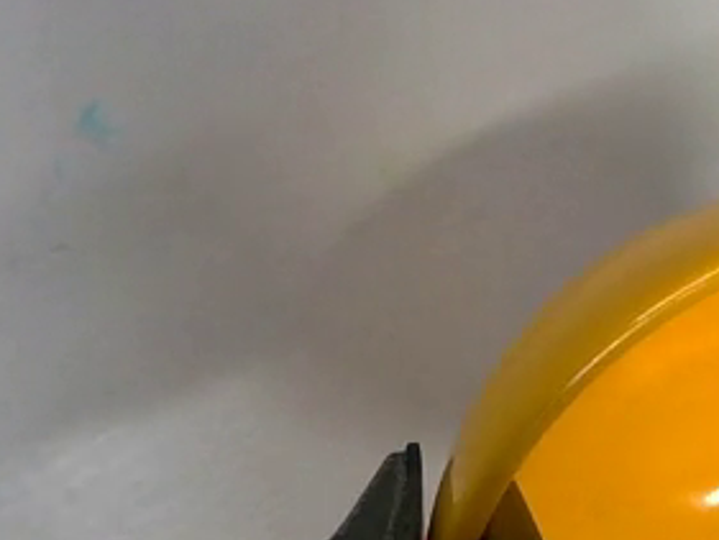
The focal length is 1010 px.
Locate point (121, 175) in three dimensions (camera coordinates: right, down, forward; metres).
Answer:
(-0.040, -0.016, 0.180)

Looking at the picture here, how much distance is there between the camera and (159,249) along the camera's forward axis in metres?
0.18

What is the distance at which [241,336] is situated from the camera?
19.4 centimetres

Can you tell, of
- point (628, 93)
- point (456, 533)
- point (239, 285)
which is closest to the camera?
point (456, 533)

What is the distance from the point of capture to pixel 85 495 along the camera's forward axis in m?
0.19

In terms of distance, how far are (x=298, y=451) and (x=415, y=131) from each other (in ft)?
0.22

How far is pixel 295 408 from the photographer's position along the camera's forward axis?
201mm

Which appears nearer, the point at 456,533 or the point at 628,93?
the point at 456,533

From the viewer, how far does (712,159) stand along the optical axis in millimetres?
226

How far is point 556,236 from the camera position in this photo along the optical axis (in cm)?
21.5

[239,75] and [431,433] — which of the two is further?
[431,433]

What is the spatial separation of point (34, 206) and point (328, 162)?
5.2 centimetres

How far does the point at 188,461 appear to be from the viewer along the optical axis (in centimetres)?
19.5

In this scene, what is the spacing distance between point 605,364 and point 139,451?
111 mm

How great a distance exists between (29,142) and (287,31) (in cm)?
4.8

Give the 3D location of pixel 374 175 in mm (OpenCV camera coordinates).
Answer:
(3, -18, 197)

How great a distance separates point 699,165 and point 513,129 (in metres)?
0.05

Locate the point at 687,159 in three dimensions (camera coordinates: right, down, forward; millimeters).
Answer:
(74, -25, 223)

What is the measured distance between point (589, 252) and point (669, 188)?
0.080 feet

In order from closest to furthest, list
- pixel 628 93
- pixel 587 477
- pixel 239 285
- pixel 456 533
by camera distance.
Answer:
pixel 456 533
pixel 587 477
pixel 239 285
pixel 628 93

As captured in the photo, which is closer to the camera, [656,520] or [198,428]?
[656,520]

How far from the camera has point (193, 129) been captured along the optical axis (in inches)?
7.21

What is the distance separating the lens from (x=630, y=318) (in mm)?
106
